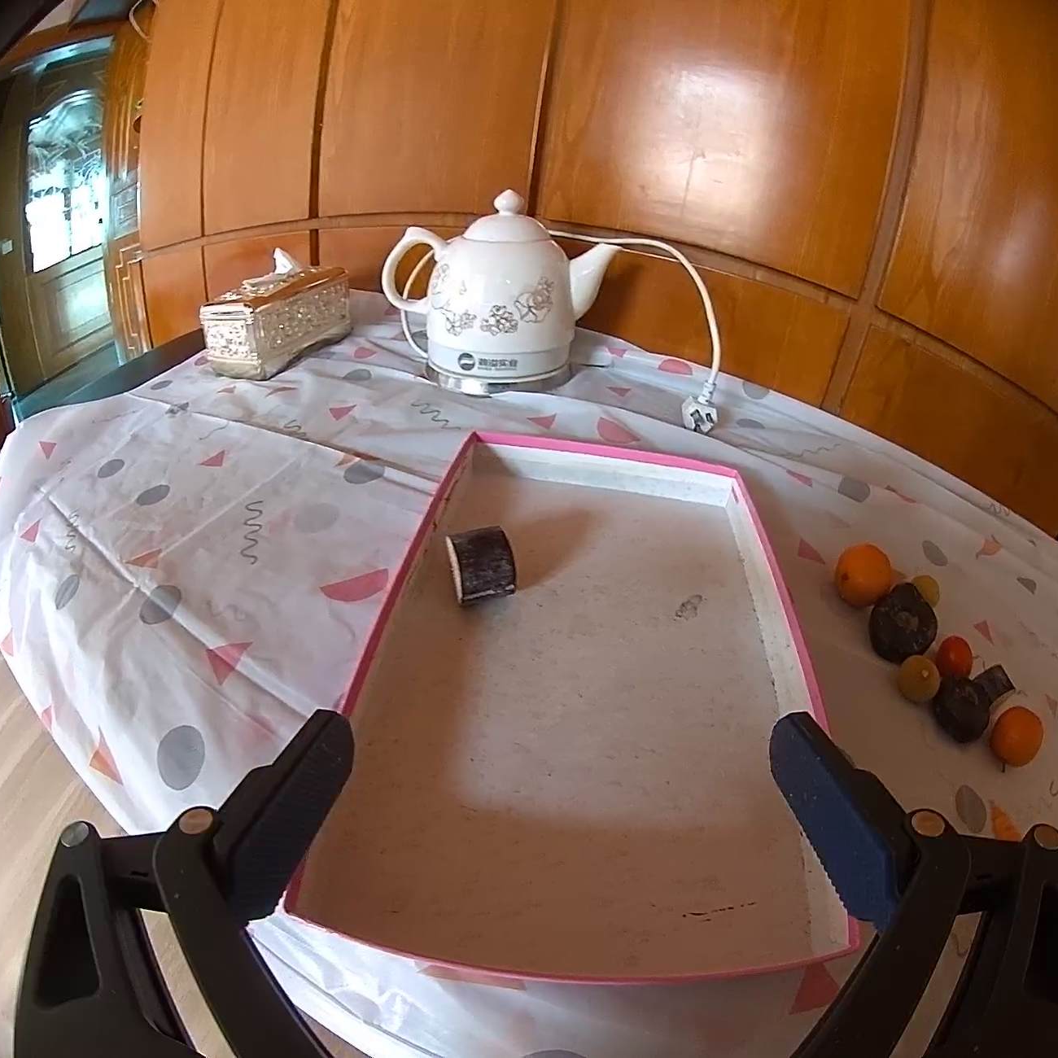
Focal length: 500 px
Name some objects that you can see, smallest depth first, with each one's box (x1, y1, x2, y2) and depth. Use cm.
- pink-edged white tray: [286, 433, 858, 982]; 18.6 cm
- dark purple fruit: [931, 675, 990, 745]; 21.4 cm
- dark cylindrical vegetable piece: [446, 526, 516, 606]; 22.9 cm
- small yellow-green fruit: [897, 655, 941, 704]; 22.9 cm
- red tomato: [935, 636, 973, 678]; 24.6 cm
- dark purple fruit: [868, 582, 938, 664]; 25.5 cm
- orange fruit: [834, 544, 894, 608]; 27.6 cm
- white electric kettle: [382, 190, 618, 394]; 40.0 cm
- ornate tissue box: [200, 250, 351, 379]; 42.6 cm
- white power plug: [681, 397, 718, 434]; 43.4 cm

